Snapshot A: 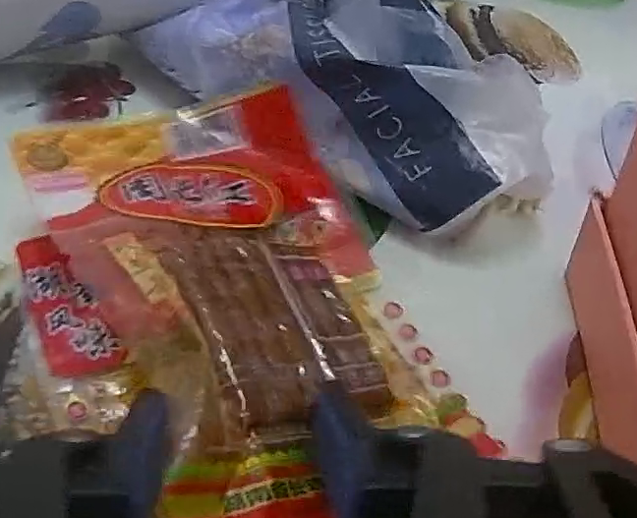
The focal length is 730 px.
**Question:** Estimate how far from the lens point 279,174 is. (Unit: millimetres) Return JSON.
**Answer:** {"result_mm": 189}

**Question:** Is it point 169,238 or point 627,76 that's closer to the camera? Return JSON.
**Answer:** {"result": "point 169,238"}

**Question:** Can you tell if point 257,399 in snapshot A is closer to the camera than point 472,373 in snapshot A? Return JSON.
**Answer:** {"result": true}

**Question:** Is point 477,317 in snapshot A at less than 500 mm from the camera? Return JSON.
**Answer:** {"result": true}

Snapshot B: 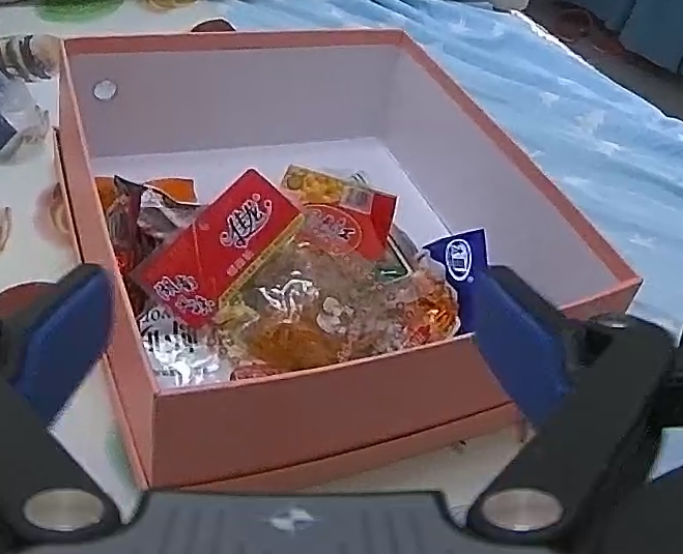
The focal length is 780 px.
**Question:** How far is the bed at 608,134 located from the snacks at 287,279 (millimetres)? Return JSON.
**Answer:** {"result_mm": 524}

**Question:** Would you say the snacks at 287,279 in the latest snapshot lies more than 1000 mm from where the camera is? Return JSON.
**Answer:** {"result": false}

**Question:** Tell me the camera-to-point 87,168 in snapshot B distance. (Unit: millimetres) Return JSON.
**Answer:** {"result_mm": 441}

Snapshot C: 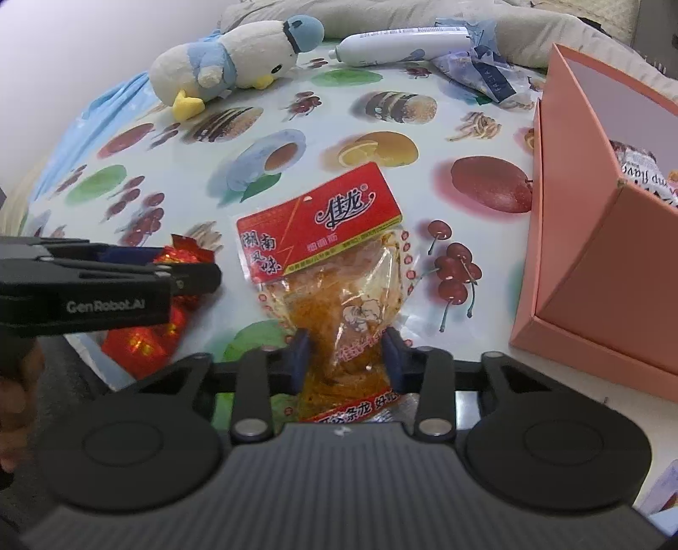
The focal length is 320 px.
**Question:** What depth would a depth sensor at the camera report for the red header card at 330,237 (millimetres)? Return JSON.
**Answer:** {"result_mm": 172}

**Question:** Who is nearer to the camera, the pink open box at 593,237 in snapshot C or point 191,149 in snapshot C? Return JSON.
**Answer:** {"result": "pink open box at 593,237 in snapshot C"}

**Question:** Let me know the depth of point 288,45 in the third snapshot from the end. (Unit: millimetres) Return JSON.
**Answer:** {"result_mm": 237}

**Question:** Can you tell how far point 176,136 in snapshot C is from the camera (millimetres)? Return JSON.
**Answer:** {"result_mm": 356}

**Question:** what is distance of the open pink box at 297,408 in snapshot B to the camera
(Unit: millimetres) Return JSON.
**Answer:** {"result_mm": 380}

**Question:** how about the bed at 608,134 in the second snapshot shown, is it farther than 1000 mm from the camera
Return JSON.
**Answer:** {"result": false}

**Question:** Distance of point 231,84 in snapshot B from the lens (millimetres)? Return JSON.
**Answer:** {"result_mm": 629}

